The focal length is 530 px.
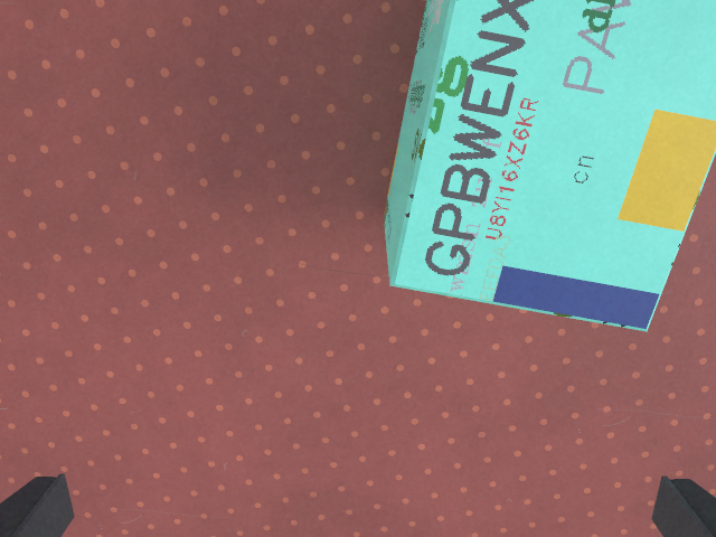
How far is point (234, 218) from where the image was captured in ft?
0.545

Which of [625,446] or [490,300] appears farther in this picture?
[625,446]

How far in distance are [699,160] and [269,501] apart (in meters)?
0.179

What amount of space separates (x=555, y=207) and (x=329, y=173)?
0.081 metres

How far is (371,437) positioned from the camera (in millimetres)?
190

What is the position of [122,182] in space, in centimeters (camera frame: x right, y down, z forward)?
(-7.3, -2.7, 16.4)

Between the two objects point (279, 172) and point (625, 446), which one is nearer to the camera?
point (279, 172)

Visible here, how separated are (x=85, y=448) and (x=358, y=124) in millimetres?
154

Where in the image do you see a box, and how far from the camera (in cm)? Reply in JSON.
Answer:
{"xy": [553, 152], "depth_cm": 9.3}

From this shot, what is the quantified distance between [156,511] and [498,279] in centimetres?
17.3

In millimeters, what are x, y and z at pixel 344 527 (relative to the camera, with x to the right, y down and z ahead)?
(-5, 100, 203)

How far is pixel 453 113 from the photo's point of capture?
9.2 cm

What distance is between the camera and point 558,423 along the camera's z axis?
18.6 centimetres

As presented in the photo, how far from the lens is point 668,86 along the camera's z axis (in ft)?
0.293

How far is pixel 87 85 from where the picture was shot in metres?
0.155

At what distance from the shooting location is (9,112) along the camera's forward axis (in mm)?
158

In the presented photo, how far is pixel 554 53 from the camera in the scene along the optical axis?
8.8 centimetres
